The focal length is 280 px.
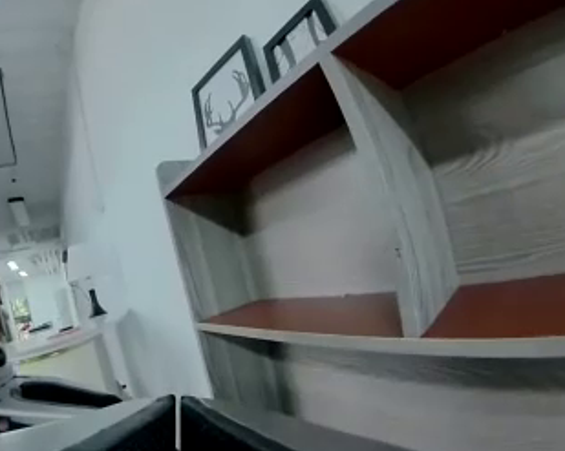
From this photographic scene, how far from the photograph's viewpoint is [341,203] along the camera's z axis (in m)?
0.362

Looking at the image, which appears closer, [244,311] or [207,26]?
[244,311]

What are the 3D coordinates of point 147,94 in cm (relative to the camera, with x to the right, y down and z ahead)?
(-34.3, -37.7, 67.4)

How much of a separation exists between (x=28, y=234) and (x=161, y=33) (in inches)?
163.85

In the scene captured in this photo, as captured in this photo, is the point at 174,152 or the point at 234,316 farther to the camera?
the point at 174,152

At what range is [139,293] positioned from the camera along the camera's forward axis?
948 mm

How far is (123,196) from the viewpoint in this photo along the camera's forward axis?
92.7 cm

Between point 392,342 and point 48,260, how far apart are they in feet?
14.722

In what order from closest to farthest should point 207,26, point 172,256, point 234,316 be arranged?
point 234,316
point 207,26
point 172,256

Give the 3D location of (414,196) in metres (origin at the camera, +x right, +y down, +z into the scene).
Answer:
(0.102, -0.024, 0.223)

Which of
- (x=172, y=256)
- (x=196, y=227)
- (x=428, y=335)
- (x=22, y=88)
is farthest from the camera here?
(x=22, y=88)

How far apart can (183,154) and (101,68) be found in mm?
834

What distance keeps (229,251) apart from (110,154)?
86.3cm

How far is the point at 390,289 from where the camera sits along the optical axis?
32.6 centimetres

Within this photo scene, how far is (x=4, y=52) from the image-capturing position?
110.0 centimetres

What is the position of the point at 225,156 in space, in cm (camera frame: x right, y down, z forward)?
(-6.4, -8.4, 32.6)

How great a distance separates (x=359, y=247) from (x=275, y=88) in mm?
206

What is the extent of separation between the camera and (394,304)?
0.275 m

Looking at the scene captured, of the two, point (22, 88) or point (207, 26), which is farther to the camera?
point (22, 88)

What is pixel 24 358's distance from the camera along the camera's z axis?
472mm

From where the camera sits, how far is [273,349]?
0.465 m

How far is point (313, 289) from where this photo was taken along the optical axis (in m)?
0.400

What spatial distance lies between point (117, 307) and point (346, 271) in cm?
119.8
